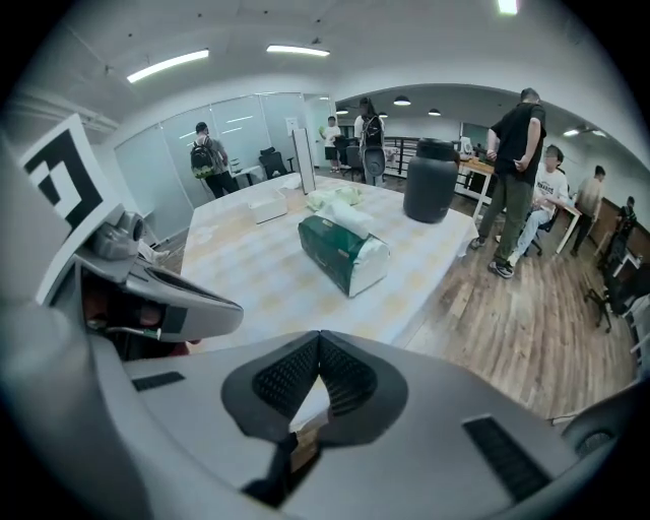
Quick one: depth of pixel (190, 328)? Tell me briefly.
In camera coordinates, pixel (190, 328) has a depth of 3.2 inches.
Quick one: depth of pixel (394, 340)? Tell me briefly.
In camera coordinates, pixel (394, 340) has a depth of 6.9 inches.
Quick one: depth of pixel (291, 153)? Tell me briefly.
In camera coordinates, pixel (291, 153) has a depth of 139.0 inches.
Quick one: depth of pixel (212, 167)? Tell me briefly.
In camera coordinates, pixel (212, 167) has a depth of 65.7 inches.
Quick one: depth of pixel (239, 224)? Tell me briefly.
In camera coordinates, pixel (239, 224) has a depth of 19.9 inches.
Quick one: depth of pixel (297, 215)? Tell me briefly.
In camera coordinates, pixel (297, 215) has a depth of 19.3 inches.
